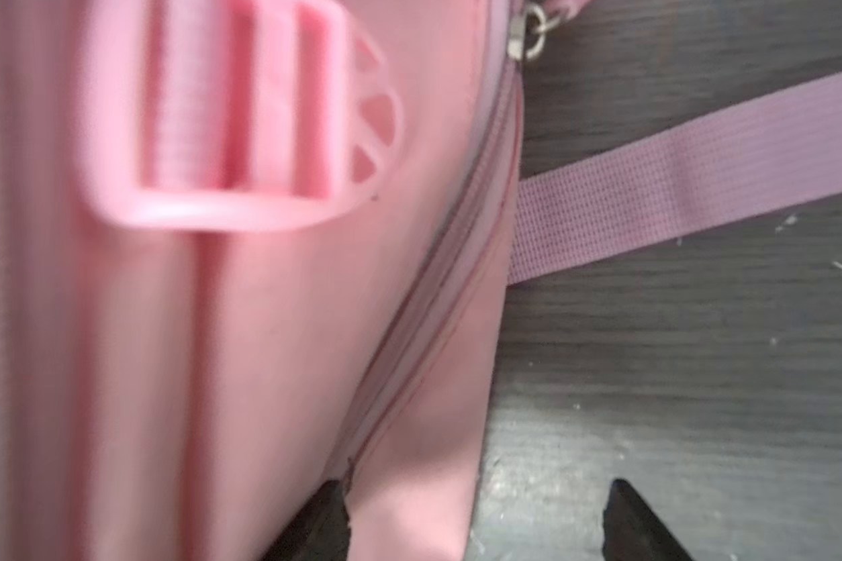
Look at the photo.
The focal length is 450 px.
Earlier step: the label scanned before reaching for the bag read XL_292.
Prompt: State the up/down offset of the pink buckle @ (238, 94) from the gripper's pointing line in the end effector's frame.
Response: Up: 77 mm

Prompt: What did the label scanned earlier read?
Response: The label scanned earlier read XL_292.

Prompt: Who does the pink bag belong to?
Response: Can't tell from the photo.

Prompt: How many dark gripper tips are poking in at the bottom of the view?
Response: Two

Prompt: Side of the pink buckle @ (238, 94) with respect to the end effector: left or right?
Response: Left

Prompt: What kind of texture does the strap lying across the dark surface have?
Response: It has a woven, ribbed webbing texture.

